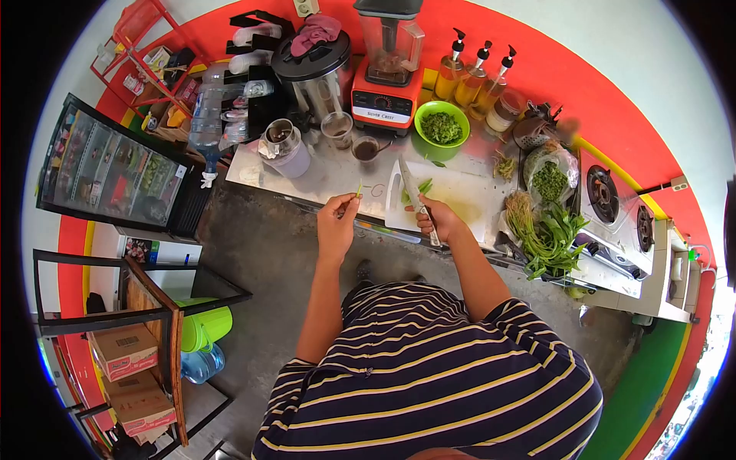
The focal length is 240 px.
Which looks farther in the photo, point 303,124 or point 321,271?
point 303,124

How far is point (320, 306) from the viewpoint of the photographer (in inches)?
15.75

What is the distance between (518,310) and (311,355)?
1.229 ft

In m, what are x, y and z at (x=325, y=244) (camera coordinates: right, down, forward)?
(-0.104, 0.020, 0.419)

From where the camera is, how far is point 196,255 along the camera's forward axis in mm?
1341

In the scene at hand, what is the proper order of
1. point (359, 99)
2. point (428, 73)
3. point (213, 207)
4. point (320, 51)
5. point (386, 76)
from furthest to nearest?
1. point (213, 207)
2. point (428, 73)
3. point (359, 99)
4. point (386, 76)
5. point (320, 51)

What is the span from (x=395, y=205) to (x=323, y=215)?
0.29 m

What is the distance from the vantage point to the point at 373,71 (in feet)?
1.70

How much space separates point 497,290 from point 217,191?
6.239 ft

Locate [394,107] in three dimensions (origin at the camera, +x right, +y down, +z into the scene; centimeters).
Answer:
(3.2, -34.6, 58.1)

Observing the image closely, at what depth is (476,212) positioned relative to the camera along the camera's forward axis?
26.29 inches

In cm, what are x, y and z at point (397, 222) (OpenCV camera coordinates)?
(4.4, -3.1, 67.1)

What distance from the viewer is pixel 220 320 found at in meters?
1.22

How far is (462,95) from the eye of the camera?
0.62 metres

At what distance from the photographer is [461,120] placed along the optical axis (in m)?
0.65

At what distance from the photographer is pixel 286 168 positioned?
0.67 metres

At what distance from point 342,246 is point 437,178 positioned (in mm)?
389

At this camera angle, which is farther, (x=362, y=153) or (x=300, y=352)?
(x=362, y=153)

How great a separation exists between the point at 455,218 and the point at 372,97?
15.53 inches

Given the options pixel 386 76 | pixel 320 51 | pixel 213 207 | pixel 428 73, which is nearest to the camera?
pixel 320 51

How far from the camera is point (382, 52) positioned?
1.542 feet

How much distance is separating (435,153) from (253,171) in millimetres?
622
